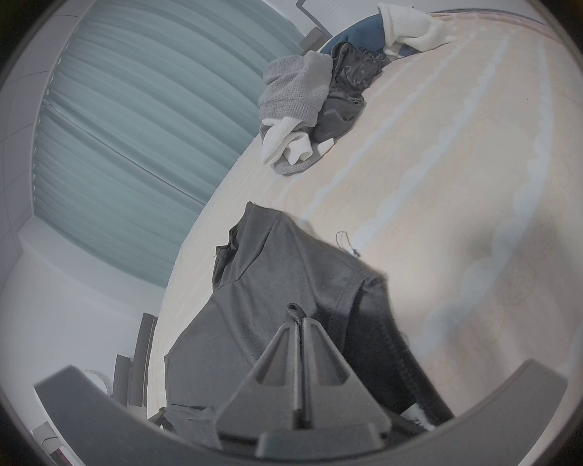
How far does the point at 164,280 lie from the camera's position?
1.961m

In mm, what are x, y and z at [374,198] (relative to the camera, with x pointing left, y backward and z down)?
(-68, -127, -29)

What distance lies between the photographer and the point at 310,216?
177 mm

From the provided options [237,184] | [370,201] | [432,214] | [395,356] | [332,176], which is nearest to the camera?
[395,356]

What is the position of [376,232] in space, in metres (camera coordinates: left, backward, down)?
(-0.062, -0.113, 0.000)

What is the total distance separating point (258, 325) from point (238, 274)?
0.291ft

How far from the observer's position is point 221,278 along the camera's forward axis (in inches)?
10.43

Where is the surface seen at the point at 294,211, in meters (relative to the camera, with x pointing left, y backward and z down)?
(-0.003, -0.205, -0.026)

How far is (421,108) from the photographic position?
12.2cm

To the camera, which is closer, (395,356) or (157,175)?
(395,356)

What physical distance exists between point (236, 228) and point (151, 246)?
2011 mm

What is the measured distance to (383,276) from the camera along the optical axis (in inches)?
3.64

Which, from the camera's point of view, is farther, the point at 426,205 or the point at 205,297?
the point at 205,297

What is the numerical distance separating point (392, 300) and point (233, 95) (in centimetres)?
154.4

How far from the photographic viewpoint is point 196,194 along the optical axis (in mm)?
1428

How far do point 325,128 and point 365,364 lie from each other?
0.825ft

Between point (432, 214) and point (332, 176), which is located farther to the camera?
point (332, 176)

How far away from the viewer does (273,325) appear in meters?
0.134

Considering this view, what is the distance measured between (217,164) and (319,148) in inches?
54.67

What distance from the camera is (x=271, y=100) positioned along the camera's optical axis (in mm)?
186

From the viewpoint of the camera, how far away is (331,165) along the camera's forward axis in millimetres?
194

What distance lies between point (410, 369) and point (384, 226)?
9.0 cm

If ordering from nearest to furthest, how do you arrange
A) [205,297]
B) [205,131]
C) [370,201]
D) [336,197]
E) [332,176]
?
1. [370,201]
2. [336,197]
3. [332,176]
4. [205,297]
5. [205,131]
